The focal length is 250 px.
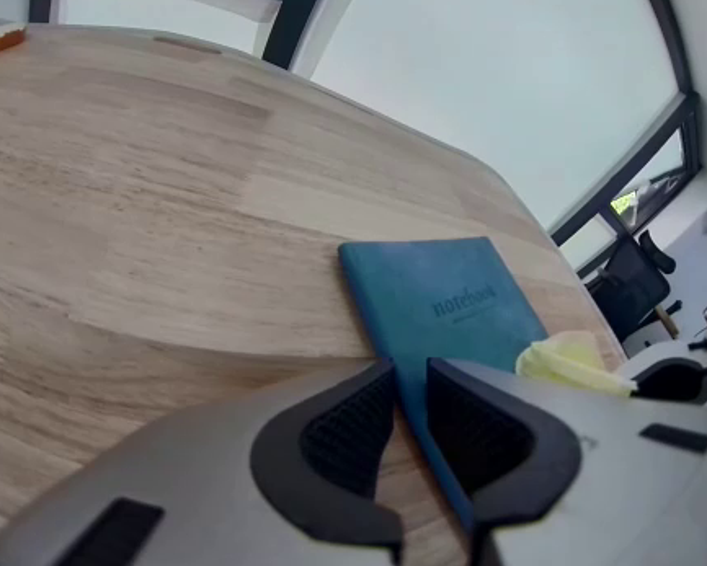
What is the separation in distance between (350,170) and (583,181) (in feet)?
4.817

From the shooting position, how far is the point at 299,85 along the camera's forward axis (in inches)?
11.39

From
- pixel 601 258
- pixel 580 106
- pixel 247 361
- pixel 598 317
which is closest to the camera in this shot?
pixel 247 361

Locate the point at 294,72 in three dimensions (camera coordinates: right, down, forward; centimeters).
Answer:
(-20.7, -60.9, 58.0)

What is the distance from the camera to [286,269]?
129 mm

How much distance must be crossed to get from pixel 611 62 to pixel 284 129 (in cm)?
127.2

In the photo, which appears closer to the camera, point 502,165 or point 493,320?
point 493,320

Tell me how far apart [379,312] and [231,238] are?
0.085 m

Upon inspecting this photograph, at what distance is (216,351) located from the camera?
9.6 cm

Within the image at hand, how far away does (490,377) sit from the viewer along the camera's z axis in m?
0.085

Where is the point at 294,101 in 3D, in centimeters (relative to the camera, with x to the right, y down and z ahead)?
(-8.0, -21.2, 25.1)

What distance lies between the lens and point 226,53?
0.267 meters

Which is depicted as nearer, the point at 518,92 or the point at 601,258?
the point at 518,92

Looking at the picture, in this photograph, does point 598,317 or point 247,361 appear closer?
point 247,361

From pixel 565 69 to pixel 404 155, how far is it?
0.919m

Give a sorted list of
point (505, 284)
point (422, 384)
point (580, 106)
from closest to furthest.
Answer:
point (422, 384) → point (505, 284) → point (580, 106)

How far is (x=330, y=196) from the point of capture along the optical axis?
0.177m

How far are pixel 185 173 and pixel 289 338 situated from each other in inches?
4.67

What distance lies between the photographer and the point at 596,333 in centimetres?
23.1

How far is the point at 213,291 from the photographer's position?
10.8cm

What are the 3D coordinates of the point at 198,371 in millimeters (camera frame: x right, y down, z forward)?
(-59, 34, 89)

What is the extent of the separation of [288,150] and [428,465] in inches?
8.95

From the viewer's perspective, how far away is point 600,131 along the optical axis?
0.641m
